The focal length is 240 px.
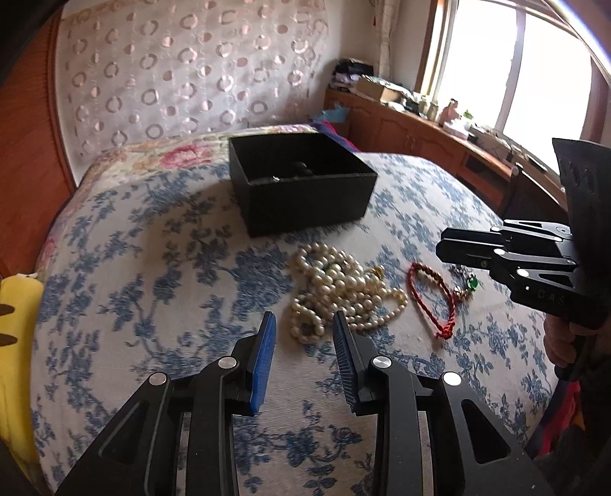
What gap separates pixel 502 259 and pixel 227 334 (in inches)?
7.45

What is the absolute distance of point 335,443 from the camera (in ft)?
0.35

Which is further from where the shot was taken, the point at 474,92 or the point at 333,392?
the point at 474,92

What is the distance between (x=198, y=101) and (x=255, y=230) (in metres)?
1.98

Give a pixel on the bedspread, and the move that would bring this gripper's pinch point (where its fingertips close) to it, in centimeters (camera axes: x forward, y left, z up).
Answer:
[153, 267], offset (4.4, 13.2, 2.8)

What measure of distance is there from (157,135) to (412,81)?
222.0 cm

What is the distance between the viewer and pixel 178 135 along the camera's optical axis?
1.59 metres

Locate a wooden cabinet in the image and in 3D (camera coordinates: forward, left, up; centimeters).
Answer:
(420,134), at (121.9, -73.9, 80.6)

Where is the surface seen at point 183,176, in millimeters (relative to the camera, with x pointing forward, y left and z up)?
(280, 168, 116)

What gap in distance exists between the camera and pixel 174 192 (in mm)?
253

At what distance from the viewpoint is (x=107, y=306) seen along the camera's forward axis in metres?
0.14

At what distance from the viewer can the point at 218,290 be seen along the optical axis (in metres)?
0.17

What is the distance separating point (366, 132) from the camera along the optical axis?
1.63m

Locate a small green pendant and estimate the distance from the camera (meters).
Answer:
(472, 284), 0.194 meters

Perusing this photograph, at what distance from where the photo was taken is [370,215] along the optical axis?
0.26 metres

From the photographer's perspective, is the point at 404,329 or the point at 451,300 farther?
the point at 451,300

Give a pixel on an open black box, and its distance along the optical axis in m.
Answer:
[302,183], 0.187 m

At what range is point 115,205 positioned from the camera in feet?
0.75

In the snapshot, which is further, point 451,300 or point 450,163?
point 450,163

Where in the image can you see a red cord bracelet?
[432,298]

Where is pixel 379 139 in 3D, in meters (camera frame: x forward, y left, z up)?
(1.541, -0.554, 0.906)

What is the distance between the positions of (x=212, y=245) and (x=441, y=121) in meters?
1.74
